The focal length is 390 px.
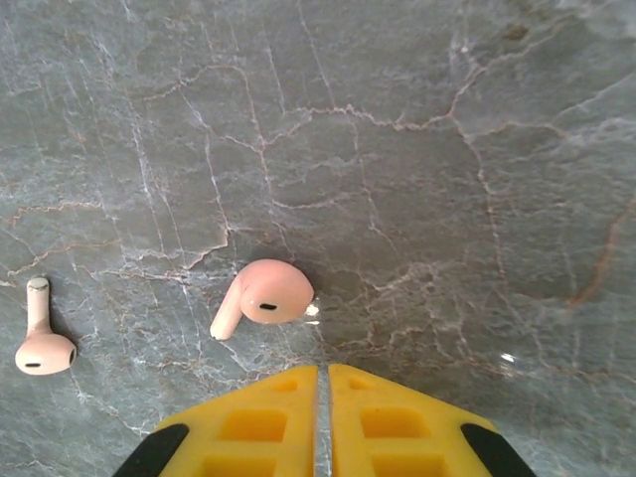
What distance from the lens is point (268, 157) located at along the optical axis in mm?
87

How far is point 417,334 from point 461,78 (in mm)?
54

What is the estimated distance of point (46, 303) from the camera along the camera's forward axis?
12.8cm

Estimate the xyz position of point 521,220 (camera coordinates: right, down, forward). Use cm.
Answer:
(3.7, -0.3, 7.3)

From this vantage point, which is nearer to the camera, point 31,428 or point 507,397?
point 507,397

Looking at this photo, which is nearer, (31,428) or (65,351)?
(65,351)

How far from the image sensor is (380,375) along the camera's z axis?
94 mm

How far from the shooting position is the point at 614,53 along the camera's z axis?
6.1 centimetres

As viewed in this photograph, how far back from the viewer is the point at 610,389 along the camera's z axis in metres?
0.076

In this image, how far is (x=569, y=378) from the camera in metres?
0.079

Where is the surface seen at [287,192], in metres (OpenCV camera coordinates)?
(-0.008, -0.010, 0.088)

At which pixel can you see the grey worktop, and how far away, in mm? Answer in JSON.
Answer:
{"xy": [417, 149], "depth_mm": 75}

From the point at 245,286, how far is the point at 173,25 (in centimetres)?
6.0

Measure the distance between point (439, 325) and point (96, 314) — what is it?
0.106 meters

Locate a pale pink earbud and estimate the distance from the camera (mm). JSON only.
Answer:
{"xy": [266, 295], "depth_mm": 87}

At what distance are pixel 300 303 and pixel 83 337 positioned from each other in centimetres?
8.9

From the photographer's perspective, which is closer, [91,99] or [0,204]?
[91,99]

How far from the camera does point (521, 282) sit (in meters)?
0.076

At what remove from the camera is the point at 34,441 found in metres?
0.166
